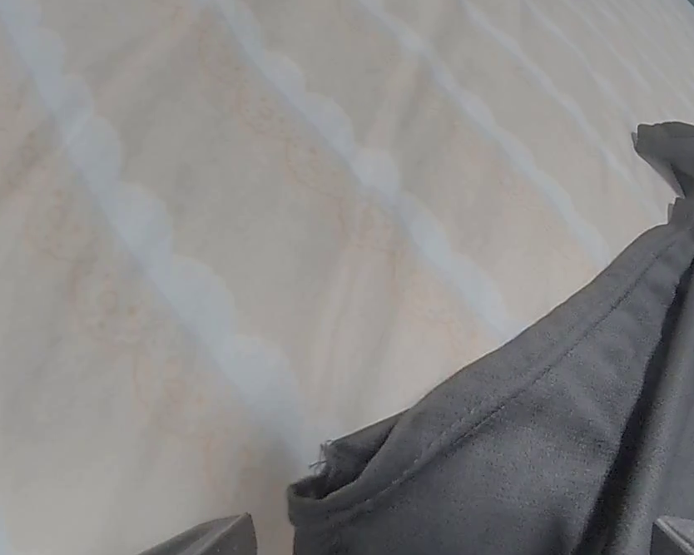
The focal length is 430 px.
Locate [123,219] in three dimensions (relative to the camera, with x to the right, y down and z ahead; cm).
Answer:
(-6.3, -1.7, 11.9)

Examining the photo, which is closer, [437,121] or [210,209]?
[210,209]

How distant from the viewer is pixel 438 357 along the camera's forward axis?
12.6 centimetres

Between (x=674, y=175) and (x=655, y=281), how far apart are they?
12.4 centimetres

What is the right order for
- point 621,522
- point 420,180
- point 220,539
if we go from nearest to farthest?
point 220,539
point 621,522
point 420,180

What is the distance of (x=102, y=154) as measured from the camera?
0.411 feet

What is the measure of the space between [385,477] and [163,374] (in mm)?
60

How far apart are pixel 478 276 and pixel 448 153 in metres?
0.057

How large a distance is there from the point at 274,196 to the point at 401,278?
47 mm

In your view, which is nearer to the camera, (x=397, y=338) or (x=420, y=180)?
(x=397, y=338)

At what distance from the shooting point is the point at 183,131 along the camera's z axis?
13.7cm

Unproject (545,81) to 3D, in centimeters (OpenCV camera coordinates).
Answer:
(11.1, -11.9, 22.6)

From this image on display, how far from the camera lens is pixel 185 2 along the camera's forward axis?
0.164 metres

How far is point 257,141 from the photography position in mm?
145

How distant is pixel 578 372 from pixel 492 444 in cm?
4.7

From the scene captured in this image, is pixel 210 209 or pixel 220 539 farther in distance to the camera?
pixel 210 209

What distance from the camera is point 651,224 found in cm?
19.8

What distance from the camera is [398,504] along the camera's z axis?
0.315 feet

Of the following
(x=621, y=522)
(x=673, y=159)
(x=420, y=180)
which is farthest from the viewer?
(x=673, y=159)

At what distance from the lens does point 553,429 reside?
0.118 meters

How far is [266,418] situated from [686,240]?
0.752ft

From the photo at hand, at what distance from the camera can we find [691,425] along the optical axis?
138 millimetres

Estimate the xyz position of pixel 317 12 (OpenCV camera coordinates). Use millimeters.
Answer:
(-18, -122, 186)
